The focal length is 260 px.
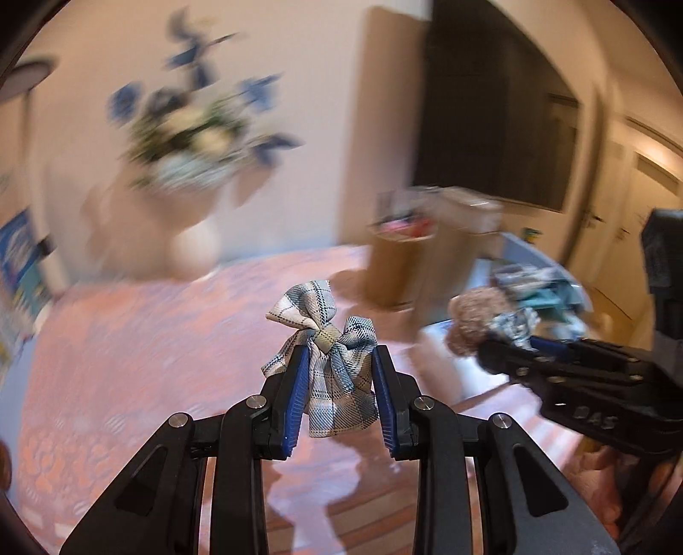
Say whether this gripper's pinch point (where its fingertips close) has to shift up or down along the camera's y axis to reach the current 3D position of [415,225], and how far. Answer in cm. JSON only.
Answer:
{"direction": "up", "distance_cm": 11.5}

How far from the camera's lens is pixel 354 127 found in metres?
0.447

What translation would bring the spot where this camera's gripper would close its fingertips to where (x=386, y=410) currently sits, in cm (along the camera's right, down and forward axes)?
(1.6, 0.7, -5.1)

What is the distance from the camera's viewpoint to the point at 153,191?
1.159 feet

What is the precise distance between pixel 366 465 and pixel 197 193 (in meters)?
0.398

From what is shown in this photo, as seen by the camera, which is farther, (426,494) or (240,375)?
(240,375)

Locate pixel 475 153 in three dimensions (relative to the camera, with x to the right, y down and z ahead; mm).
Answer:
(303, -292, 470)

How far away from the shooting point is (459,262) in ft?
0.875

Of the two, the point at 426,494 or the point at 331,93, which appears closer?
the point at 426,494

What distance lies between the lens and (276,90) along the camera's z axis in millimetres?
349

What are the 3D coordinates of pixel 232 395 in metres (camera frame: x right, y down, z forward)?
(-0.112, 0.116, 0.242)

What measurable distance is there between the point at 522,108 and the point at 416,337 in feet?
2.197

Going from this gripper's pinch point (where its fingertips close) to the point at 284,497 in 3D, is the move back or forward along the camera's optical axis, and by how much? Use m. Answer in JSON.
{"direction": "forward", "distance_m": 0.032}

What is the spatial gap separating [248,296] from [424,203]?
0.965ft

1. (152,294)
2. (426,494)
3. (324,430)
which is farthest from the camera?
(152,294)

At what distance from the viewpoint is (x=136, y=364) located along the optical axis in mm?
243

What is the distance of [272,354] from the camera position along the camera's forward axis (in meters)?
0.298

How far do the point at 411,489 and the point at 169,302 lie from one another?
0.401 meters

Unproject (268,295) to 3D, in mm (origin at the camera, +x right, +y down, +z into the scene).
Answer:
(-107, 15, 390)

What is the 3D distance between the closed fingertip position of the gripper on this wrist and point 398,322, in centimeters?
25.0

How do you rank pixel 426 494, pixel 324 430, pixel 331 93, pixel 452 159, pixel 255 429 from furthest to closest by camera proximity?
pixel 452 159, pixel 331 93, pixel 324 430, pixel 255 429, pixel 426 494

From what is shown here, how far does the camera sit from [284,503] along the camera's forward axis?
6.21 inches

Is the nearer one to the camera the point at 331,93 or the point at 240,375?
the point at 240,375

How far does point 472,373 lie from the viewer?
229mm

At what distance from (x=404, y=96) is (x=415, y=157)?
161mm

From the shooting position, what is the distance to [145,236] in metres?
0.386

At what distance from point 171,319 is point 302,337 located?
295 millimetres
